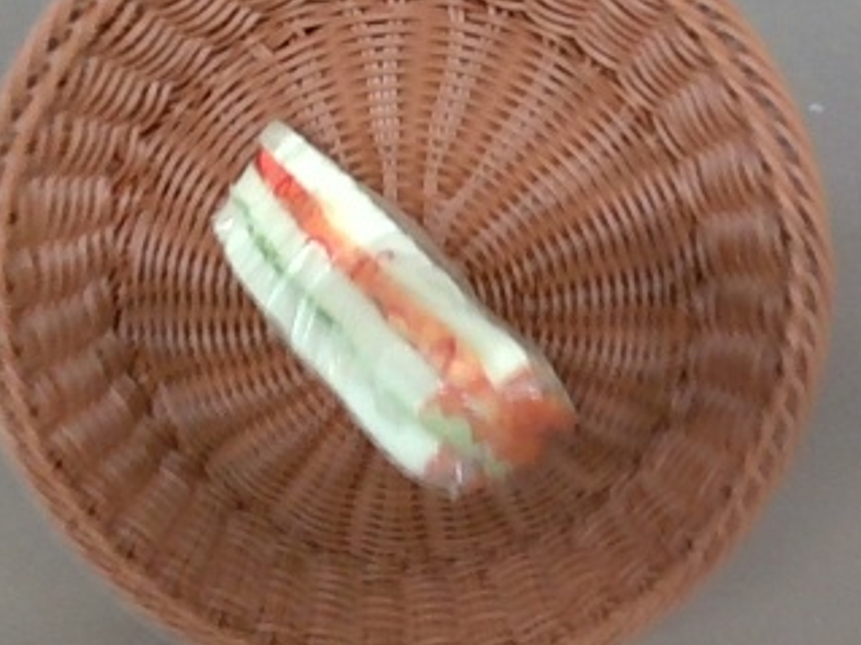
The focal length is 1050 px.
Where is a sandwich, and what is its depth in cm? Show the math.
Pixel: (392, 309)
Opposite edges: (319, 376), (438, 259)
Size in the image = √((438 - 319)² + (376 - 259)²) = 167 px
Real size ≈ 5.0 cm
Distance = focal length · real size / size in the image = 1050 · 5.0 / 167 = 31.4 cm
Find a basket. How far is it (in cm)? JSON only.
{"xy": [58, 292], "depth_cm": 37.3}
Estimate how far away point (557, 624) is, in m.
0.397
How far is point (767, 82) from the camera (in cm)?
33.4
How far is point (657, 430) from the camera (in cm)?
40.9
